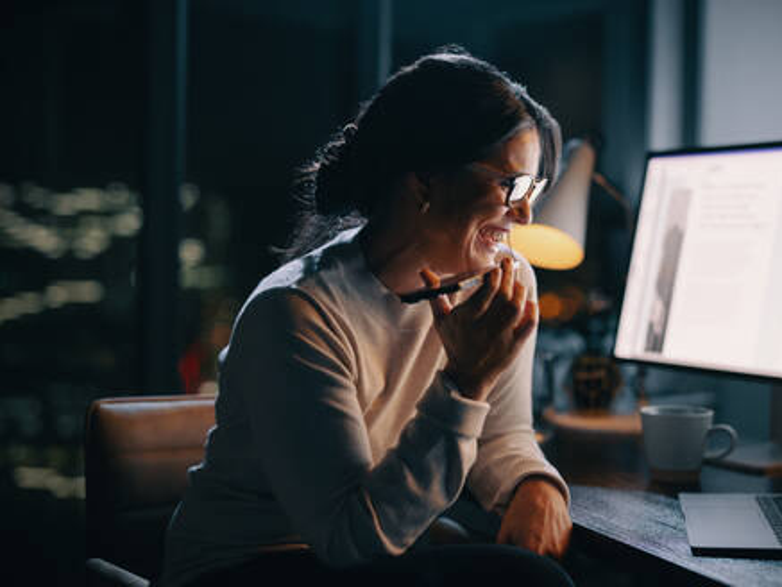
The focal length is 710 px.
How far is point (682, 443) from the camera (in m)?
1.061
